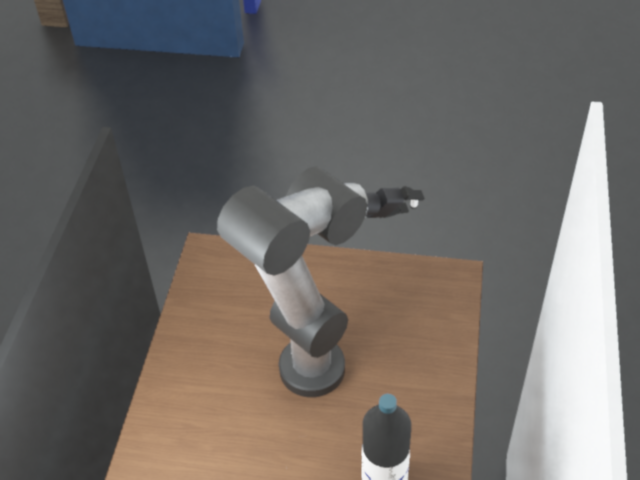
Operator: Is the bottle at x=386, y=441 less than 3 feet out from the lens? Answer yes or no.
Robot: no
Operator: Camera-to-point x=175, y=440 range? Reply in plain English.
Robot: Looks like 6 feet.
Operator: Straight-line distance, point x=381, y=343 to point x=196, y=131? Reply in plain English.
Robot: Around 7 feet, point to point.
